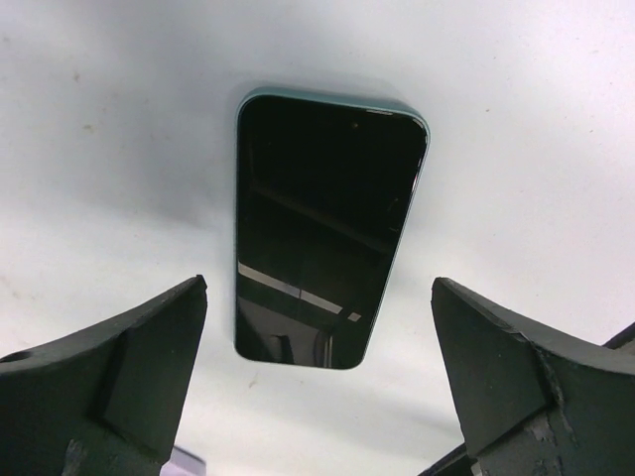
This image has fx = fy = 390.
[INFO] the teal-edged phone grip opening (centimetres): 6.9
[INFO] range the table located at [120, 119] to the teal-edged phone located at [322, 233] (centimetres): 9.0
